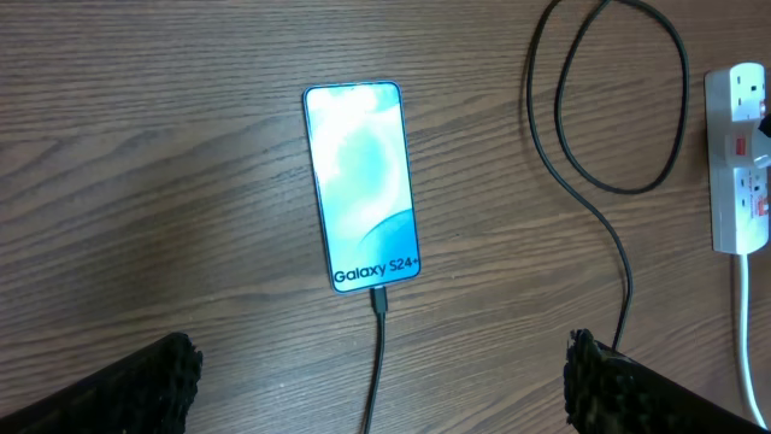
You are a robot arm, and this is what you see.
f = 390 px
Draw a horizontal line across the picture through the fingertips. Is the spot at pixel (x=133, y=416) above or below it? below
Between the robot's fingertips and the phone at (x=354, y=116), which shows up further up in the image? the phone at (x=354, y=116)
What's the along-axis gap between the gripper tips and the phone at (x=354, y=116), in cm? 23.0cm
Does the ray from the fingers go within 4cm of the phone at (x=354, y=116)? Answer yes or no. yes
